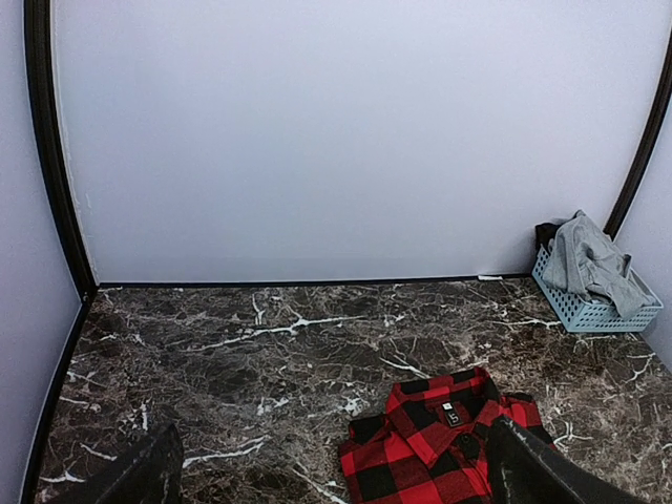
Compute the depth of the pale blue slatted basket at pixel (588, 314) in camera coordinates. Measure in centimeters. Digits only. 55.3
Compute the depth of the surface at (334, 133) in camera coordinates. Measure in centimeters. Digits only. 51.7
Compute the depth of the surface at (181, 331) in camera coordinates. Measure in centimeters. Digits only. 50.1
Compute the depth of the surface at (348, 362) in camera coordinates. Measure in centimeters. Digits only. 49.6
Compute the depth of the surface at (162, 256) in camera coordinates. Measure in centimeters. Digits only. 57.6
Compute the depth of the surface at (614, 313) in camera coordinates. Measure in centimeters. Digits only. 55.1
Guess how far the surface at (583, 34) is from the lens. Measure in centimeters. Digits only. 46.3
